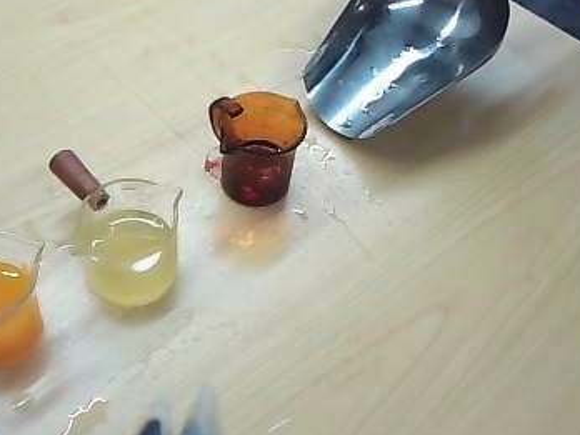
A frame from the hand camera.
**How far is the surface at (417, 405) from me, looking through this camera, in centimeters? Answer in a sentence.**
The surface at (417, 405) sits 45.9cm from the camera.

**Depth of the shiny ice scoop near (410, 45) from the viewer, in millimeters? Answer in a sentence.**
The shiny ice scoop near (410, 45) lies at roughly 571mm from the camera.

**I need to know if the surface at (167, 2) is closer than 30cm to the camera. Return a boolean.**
false

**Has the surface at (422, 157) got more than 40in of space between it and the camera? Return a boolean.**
false

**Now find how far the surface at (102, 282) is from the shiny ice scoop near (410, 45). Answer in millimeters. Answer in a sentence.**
A string stretched from the shiny ice scoop near (410, 45) to the surface at (102, 282) would measure 288mm.

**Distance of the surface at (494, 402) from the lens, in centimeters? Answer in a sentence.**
The surface at (494, 402) lies at roughly 46.7cm from the camera.

